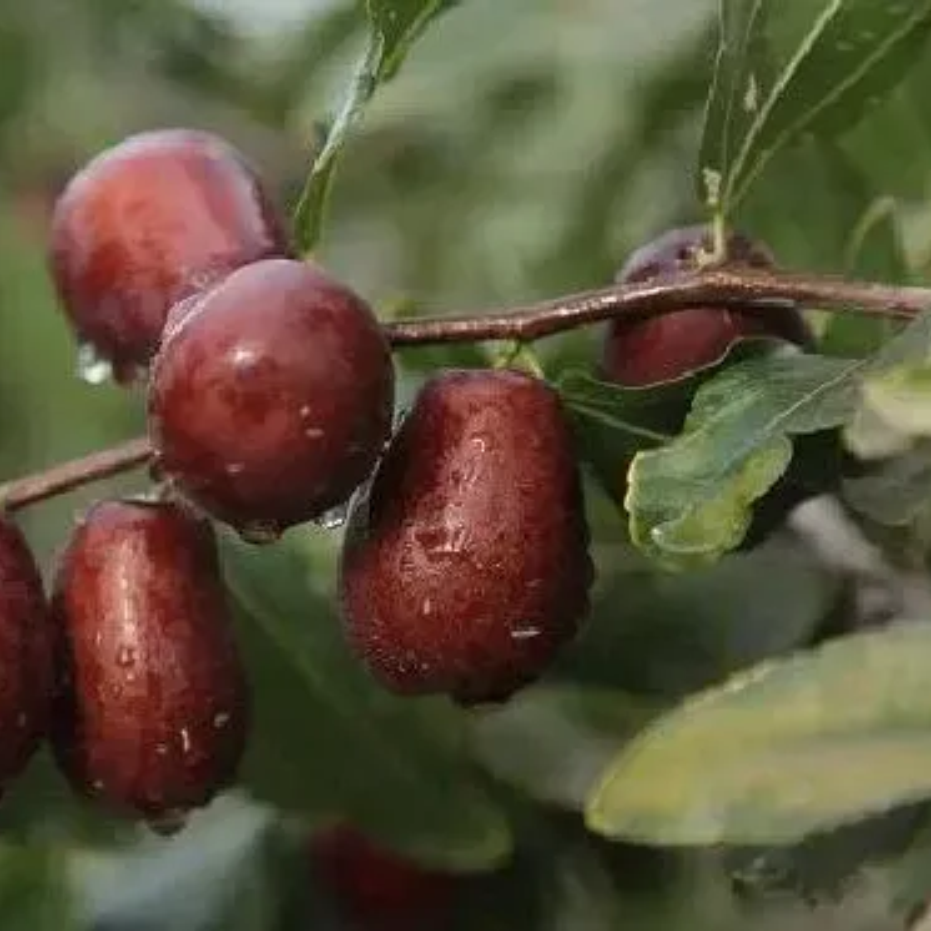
Operator: Length of the straight line joining the surface at column 248, row 435 and the dark red fruit at column 470, row 542?
Robot: ~2.8 centimetres
Operator: Let me check the distance from the surface at column 652, row 765 to the green leaf at column 350, row 725.
Robot: ~16.2 centimetres
Operator: Camera-to-surface at column 248, row 435 range?
Robot: ~37.7 centimetres
